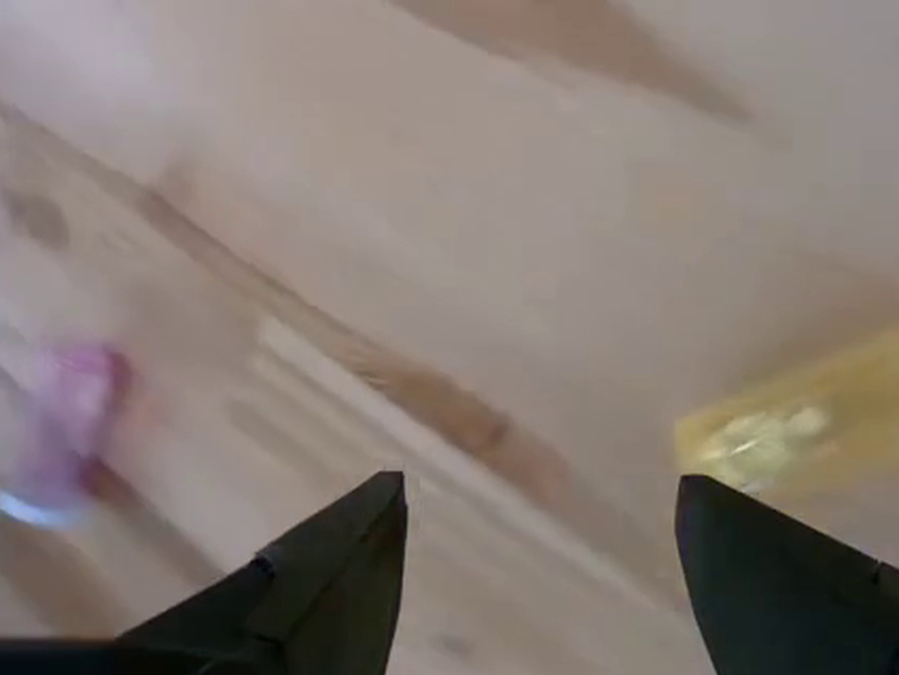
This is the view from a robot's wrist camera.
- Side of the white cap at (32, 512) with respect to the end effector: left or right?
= left
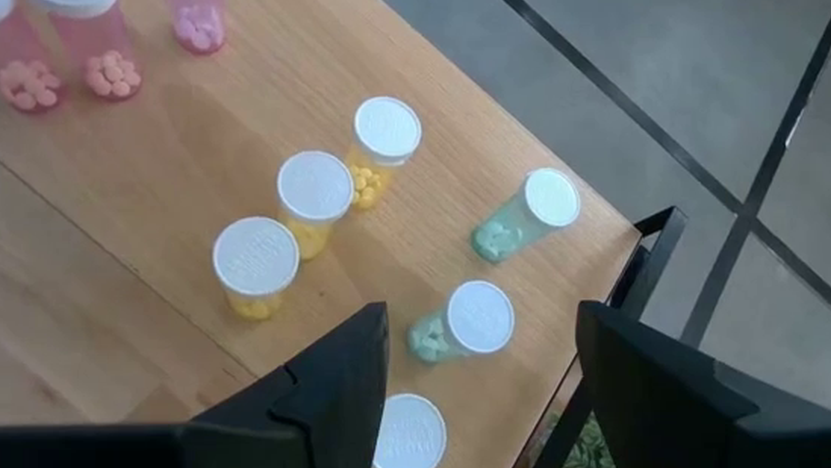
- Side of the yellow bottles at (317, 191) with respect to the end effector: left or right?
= left
